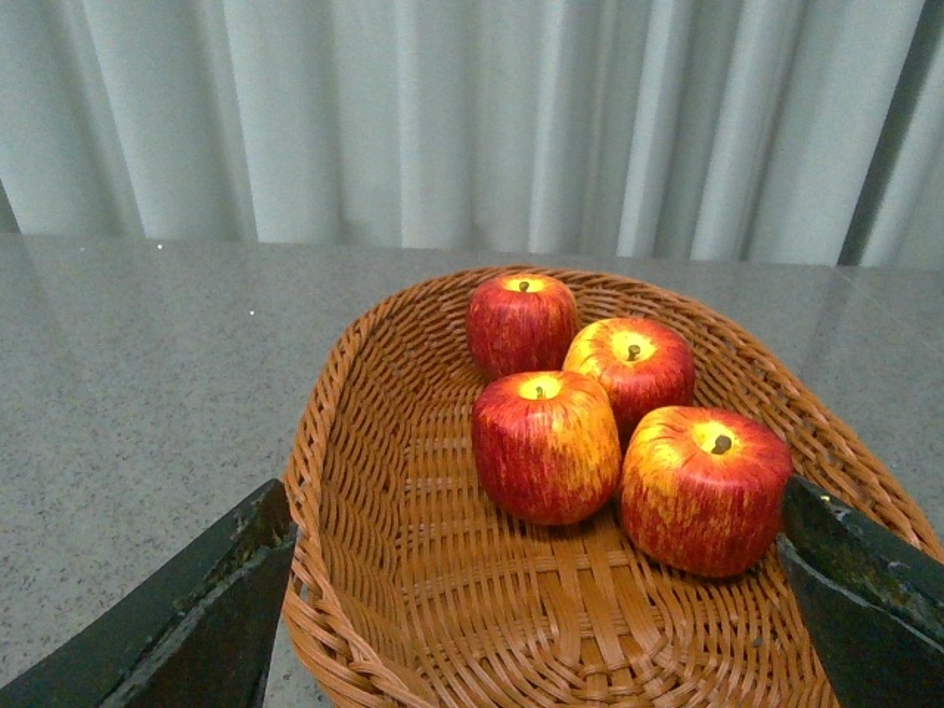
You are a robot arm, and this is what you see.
Input: How far apart are the fingertips and the basket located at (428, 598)? In cm, please. A rough figure will do.
Output: It measures 16 centimeters.
Input: gripper pushed 5 centimeters where it points... still short of the apple located at (546, 441)? Write 1 for yes and 0 for no.
Output: 1
Input: How much lateral travel brings the tool tip in line with the apple located at (546, 441)? In cm, please. A rough figure will do.
Output: Should be 2 centimeters right.
